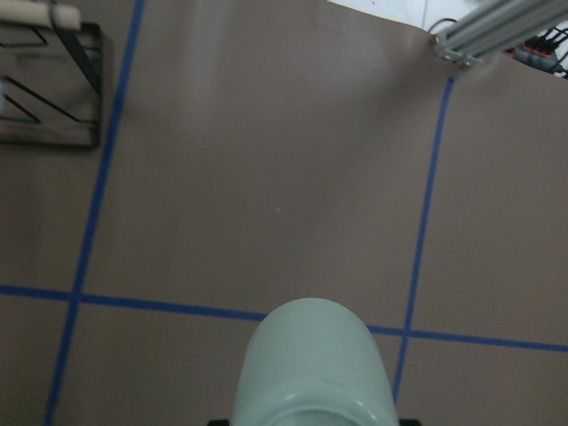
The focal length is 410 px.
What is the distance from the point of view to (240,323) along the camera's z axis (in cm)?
48.1

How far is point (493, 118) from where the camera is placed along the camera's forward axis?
569 mm

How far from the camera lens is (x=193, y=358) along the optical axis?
1.532ft

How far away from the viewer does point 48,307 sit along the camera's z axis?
42.8 centimetres

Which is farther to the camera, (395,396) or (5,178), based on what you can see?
(395,396)

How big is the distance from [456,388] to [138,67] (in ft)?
1.868

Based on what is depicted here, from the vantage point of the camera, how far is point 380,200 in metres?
0.526

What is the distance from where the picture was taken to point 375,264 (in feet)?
1.723

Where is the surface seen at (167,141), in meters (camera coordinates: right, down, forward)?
(-0.129, -0.081, 0.457)

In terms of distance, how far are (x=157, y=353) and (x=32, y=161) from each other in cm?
24.3

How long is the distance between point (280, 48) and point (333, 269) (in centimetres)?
27.4

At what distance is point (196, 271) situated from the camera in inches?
18.39

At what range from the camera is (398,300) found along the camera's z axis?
534mm

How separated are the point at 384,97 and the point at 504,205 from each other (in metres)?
0.232

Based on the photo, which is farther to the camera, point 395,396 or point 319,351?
point 395,396

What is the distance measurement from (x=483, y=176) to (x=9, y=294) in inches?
23.16

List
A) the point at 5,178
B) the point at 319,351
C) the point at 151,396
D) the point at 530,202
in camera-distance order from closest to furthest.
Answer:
the point at 319,351 < the point at 5,178 < the point at 151,396 < the point at 530,202

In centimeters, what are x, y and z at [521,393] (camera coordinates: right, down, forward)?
(34.0, 25.6, 58.7)

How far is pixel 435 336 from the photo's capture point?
0.549 meters

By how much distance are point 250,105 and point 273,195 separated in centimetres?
10.9

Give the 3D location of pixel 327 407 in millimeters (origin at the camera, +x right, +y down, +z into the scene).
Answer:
(13, 57, 123)

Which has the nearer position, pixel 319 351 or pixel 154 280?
pixel 319 351

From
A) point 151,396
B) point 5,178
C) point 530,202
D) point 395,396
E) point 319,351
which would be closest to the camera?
point 319,351
